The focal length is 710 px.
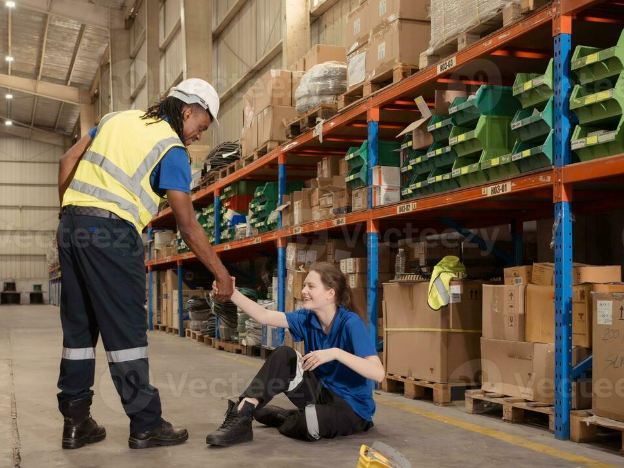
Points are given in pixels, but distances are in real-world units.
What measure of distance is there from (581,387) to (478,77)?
2.67 meters

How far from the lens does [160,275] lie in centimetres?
1507

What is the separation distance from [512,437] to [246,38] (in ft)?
38.8

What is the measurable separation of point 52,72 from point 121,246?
26.2m

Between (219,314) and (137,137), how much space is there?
663 cm

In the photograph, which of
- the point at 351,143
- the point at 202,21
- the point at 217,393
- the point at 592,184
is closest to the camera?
the point at 592,184

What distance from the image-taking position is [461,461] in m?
3.65

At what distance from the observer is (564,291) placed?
427 centimetres

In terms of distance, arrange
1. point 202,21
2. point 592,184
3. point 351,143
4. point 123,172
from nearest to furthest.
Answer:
point 123,172 → point 592,184 → point 351,143 → point 202,21

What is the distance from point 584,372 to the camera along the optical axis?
179 inches

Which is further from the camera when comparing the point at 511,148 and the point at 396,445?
the point at 511,148

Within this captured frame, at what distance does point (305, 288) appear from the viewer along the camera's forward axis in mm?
4171

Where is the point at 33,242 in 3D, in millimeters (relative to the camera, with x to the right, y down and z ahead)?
(-15211, 427, 37342)

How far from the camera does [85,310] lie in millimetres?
3736

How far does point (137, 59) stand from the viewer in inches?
872

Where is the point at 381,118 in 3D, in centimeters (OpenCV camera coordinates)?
(71, -120, 765)

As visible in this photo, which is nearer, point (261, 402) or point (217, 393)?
point (261, 402)

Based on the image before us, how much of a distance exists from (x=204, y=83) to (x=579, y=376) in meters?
2.85

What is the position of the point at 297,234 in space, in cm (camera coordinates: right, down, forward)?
(-17, 1, 802)

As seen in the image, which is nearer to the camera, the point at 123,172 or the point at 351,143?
the point at 123,172

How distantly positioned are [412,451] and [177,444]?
50.2 inches

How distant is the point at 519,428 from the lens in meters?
4.61

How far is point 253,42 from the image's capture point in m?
14.2
